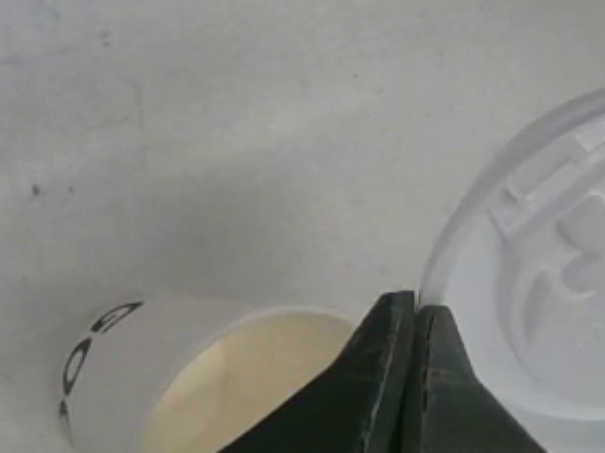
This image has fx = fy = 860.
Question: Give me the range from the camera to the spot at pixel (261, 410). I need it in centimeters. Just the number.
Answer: 35.1

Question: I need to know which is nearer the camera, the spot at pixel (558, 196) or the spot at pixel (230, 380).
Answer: spot at pixel (558, 196)

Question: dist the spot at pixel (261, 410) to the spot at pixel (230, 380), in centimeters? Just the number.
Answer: 1.9

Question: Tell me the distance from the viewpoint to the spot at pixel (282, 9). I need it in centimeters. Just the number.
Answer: 34.0

